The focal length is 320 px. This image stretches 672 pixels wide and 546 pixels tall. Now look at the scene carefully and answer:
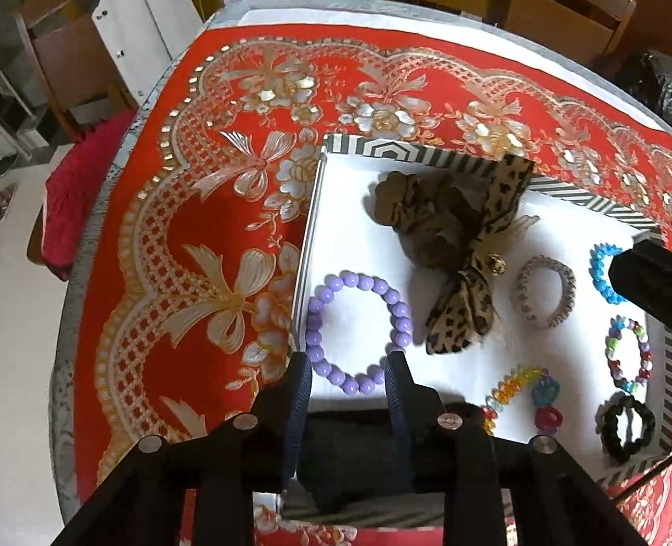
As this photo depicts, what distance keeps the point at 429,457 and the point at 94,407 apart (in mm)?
228

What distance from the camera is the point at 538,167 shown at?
0.243m

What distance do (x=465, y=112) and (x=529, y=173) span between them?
0.387ft

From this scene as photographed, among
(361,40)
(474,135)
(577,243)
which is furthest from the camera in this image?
(361,40)

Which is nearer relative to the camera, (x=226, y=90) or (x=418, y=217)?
(x=418, y=217)

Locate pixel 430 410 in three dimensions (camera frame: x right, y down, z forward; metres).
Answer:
(0.027, 0.040, 0.084)

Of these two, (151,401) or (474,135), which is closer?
(151,401)

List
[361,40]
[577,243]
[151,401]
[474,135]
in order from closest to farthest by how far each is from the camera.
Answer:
[151,401], [577,243], [474,135], [361,40]

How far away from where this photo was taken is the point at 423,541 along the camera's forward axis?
15.0cm

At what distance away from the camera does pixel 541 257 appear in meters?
0.206

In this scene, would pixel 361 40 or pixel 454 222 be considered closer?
pixel 454 222

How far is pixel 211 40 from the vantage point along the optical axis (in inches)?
11.29

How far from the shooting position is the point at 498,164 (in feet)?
0.632

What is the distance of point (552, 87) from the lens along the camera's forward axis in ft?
0.956

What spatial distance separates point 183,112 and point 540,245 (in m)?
0.329

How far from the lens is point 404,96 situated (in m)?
0.258

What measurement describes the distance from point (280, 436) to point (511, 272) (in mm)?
196

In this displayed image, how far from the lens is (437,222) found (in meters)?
0.196

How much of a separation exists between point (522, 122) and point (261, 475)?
0.350 m

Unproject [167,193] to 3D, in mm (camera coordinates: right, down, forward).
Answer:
(-131, -62, 219)

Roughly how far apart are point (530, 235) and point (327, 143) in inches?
6.59

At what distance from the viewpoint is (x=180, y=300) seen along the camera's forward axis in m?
0.195

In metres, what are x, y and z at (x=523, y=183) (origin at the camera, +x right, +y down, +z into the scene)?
(0.124, -0.061, 0.180)
